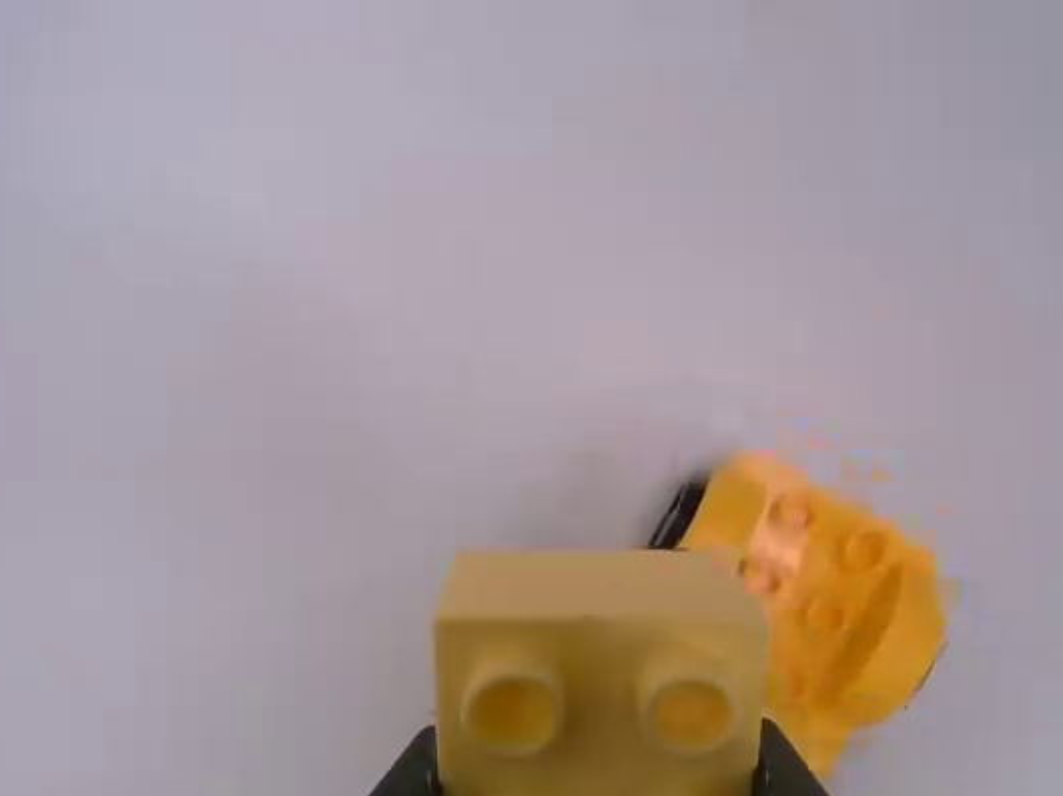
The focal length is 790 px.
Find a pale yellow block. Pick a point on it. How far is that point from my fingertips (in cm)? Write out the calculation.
Where the fingertips would meet: at (572, 772), depth: about 9.5 cm
Pale yellow block: at (598, 672), depth: about 8.2 cm
Forward = object depth - fingertip depth = 8.2 - 9.5 = -1.3 cm
Right of the fingertips: about 0.3 cm
Down from the fingertips: about -1.5 cm
Distance = sqrt(forward^2 + right^2 + down^2) = sqrt((-1.3)^2 + 0.3^2 + (-1.5)^2) = 2.0 cm
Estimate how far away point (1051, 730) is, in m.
0.185
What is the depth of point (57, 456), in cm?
18.7
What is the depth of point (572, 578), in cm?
9.4
